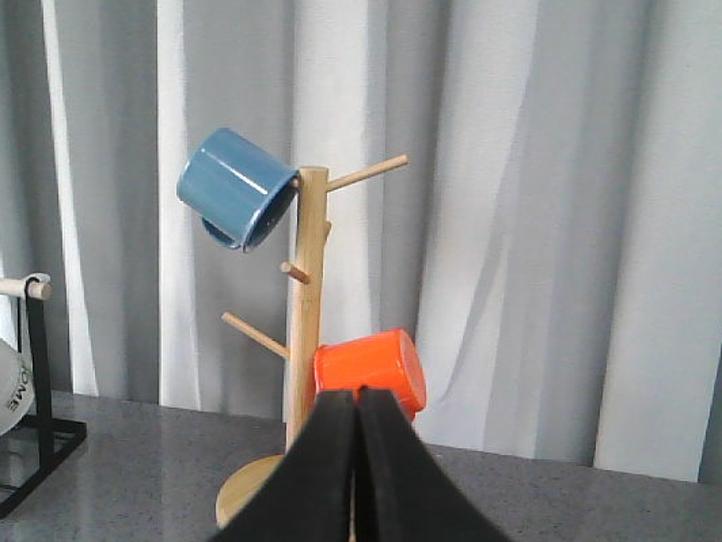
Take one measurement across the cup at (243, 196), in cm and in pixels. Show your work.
Real span ≈ 7.9 cm
Edge pixels: (189, 160), (278, 219)
Apparent span = √((278 - 189)² + (219 - 160)²) = 107 px
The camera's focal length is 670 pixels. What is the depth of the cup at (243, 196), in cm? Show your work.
Depth = focal length × real span / apparent span = 670 × 7.9 / 107 = 49.5 cm
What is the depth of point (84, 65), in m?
0.647
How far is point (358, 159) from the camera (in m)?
0.609
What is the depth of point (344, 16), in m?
0.581
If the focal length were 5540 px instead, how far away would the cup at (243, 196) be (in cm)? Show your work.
Depth = focal length × real span / apparent span = 5540 × 7.9 / 107 = 409.0 cm
